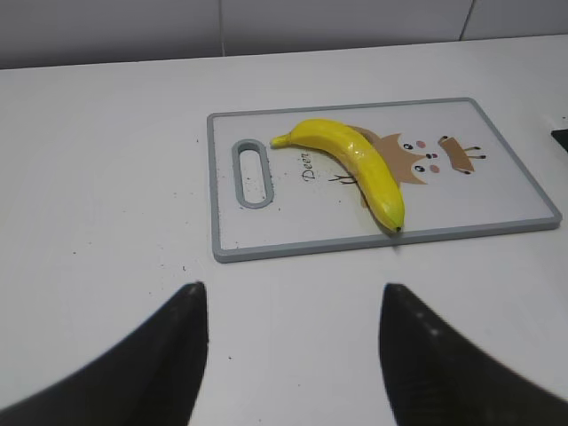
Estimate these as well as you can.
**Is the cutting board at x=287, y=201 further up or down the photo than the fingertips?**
up

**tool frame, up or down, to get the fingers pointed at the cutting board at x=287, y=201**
down

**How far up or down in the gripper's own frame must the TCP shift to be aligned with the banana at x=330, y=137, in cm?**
down: 3.8 centimeters

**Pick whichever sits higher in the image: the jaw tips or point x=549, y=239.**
point x=549, y=239

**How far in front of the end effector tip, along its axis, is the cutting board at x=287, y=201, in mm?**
~318 millimeters

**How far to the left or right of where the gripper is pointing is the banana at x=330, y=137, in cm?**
right: 4.6 centimeters

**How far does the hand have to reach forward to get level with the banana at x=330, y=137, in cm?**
~37.2 centimeters

